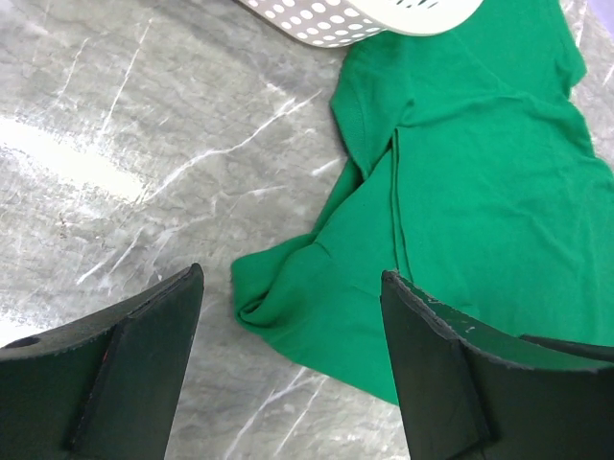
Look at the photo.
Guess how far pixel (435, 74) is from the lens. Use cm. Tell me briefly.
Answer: Estimated at 30 centimetres.
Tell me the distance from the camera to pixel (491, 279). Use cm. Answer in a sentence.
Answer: The depth is 34 centimetres.
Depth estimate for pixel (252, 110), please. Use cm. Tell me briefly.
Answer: Roughly 23 centimetres from the viewpoint.
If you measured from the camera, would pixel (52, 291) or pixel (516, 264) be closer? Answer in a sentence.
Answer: Pixel (52, 291) is in front.
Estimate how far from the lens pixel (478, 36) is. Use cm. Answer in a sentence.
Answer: The camera is 32 centimetres from pixel (478, 36).
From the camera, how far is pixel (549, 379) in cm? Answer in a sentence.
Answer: That's 5 centimetres.
